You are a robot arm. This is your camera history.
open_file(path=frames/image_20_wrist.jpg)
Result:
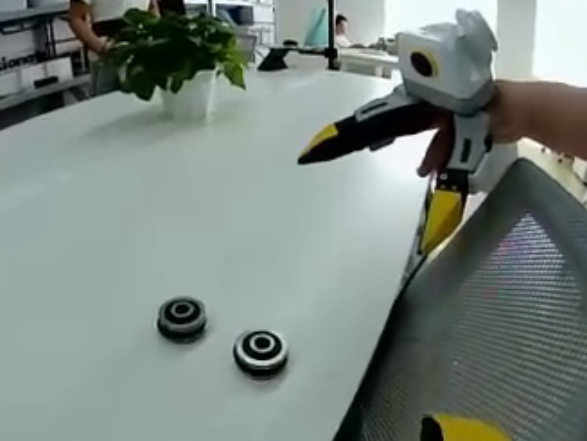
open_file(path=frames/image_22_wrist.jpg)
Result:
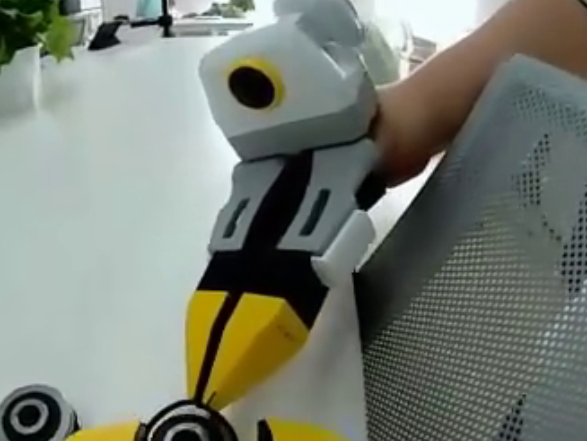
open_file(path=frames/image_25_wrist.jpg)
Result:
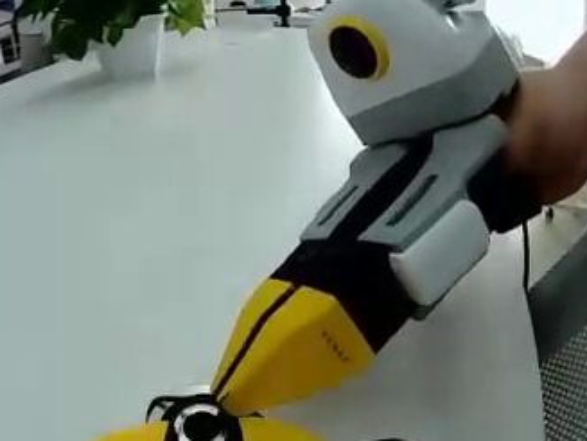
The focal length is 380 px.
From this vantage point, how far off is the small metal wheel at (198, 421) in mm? The depth is 116 mm.
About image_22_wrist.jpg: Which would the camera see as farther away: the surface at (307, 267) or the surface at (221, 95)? It would be the surface at (221, 95).
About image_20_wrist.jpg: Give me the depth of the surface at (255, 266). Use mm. Around 408 mm.
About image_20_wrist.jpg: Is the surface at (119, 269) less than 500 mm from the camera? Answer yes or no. Yes
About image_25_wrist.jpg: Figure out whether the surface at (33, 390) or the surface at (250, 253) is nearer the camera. The surface at (33, 390) is the nearer one.
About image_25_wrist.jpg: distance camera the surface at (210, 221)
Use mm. Somewhere near 258 mm.
